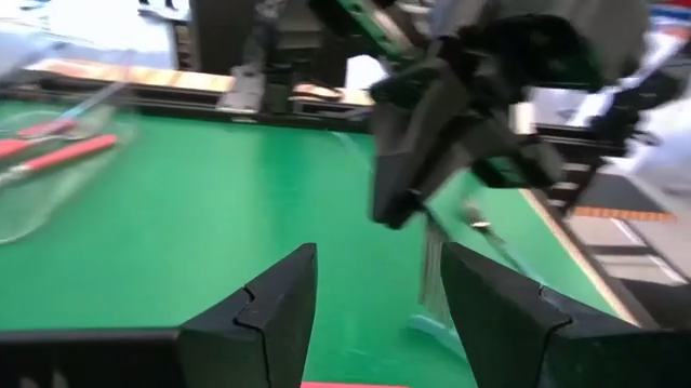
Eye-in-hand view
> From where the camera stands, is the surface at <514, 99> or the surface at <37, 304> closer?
The nearer one is the surface at <514, 99>.
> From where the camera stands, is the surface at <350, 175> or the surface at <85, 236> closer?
The nearer one is the surface at <85, 236>.
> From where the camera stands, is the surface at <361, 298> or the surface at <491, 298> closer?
The nearer one is the surface at <491, 298>.
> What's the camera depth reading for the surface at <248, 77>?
Approximately 0.602 m.
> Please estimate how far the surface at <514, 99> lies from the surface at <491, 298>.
About 0.150 m.
